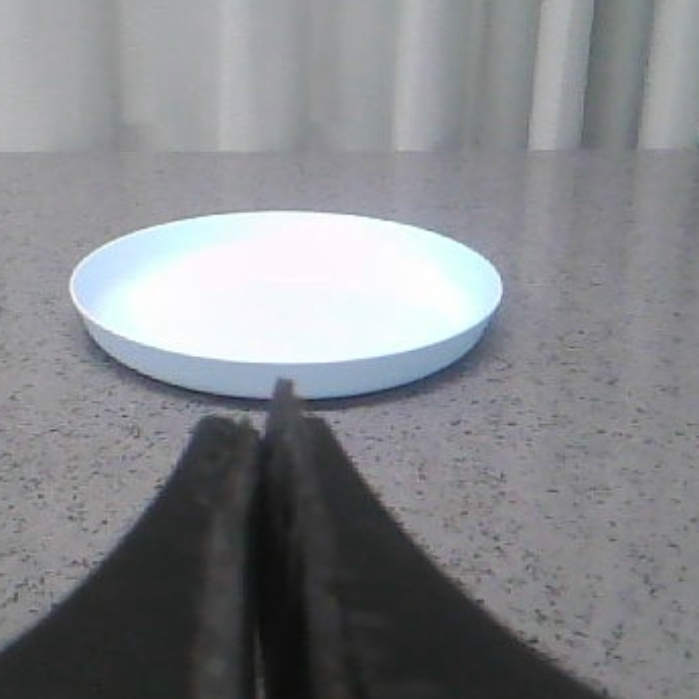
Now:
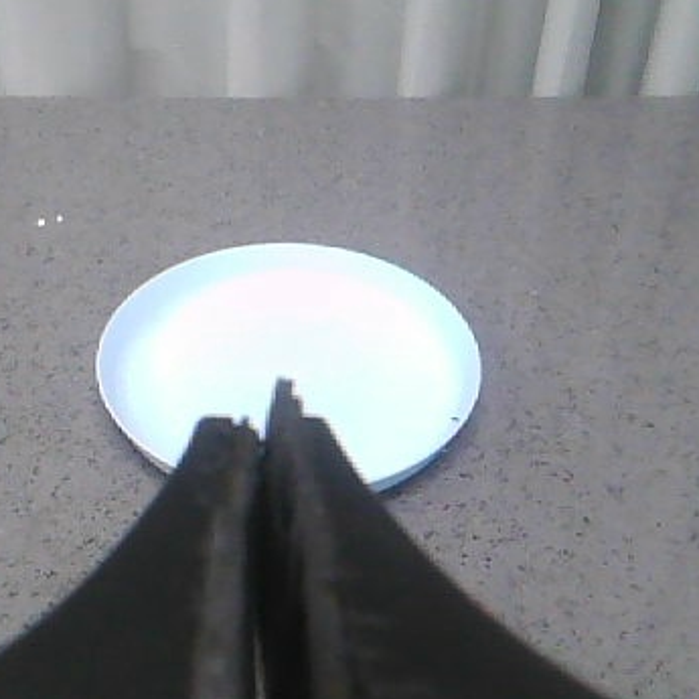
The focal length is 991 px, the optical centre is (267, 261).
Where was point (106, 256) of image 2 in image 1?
[85, 243]
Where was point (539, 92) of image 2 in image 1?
[536, 149]
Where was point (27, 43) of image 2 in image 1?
[16, 95]
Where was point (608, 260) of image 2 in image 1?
[626, 244]
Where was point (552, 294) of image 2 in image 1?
[569, 265]
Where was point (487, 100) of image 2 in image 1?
[482, 155]
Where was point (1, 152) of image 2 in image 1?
out of view
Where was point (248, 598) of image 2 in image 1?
on the gripper
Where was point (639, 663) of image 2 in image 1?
out of view
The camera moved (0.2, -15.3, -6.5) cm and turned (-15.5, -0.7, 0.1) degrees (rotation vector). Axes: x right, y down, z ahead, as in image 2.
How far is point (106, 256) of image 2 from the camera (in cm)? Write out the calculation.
In image 1: (85, 243)
Lens distortion: small
With the camera's turn undone = (85, 243) rotated by (15.5, 0.7, -0.1) degrees = (90, -33)
Parallax in y = -33 - 256 = -289 px
Pixels from centre = -33 - 261 = -294 px
Depth = (focal length * move down - pixels from centre * move ahead) / parallax = (991 * (-15.3) - (-294) * (-6.5)) / (-289) = (-15162.3 - 1911) / (-289) = -17073.3 / (-289) = 59.1 cm
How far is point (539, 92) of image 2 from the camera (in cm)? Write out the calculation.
In image 1: (536, 149)
Lens distortion: small
With the camera's turn undone = (536, 149) rotated by (15.5, 0.7, -0.1) degrees = (568, -140)
Parallax in y = -140 - 92 = -232 px
Pixels from centre = -140 - 261 = -401 px
Depth = (focal length * move down - pixels from centre * move ahead) / parallax = (991 * (-15.3) - (-401) * (-6.5)) / (-232) = (-15162.3 - 2606.5) / (-232) = -17768.8 / (-232) = 76.6 cm
